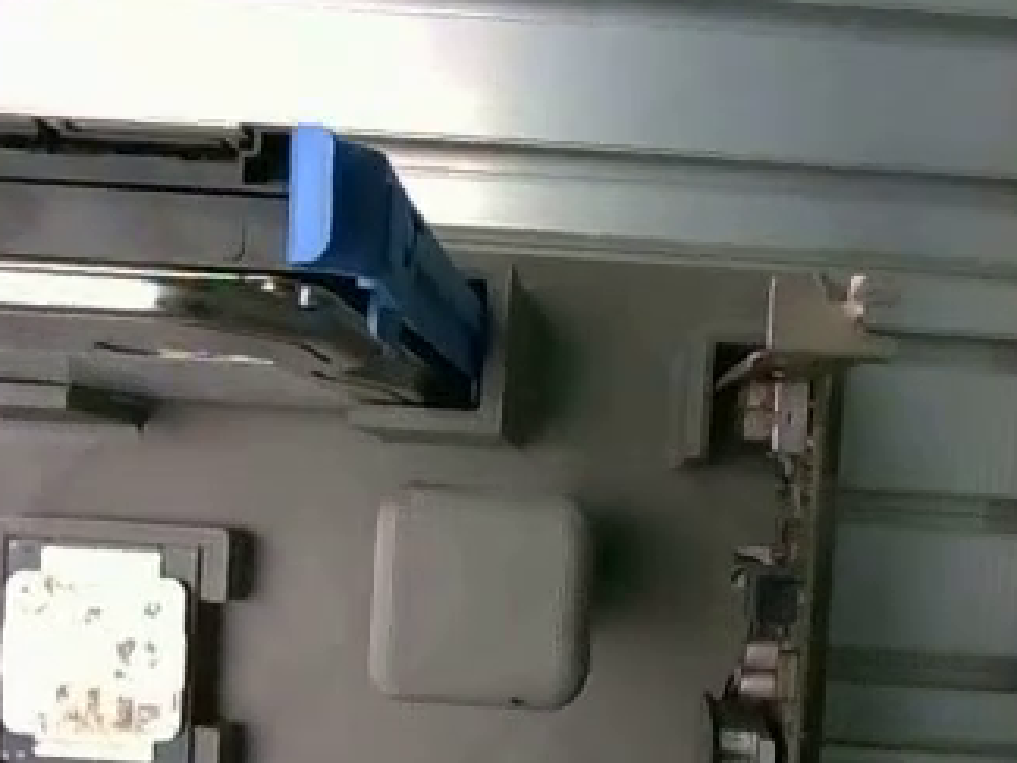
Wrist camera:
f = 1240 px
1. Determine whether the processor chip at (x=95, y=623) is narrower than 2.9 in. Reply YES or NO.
YES
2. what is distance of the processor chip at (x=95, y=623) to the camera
The depth is 28.7 cm.
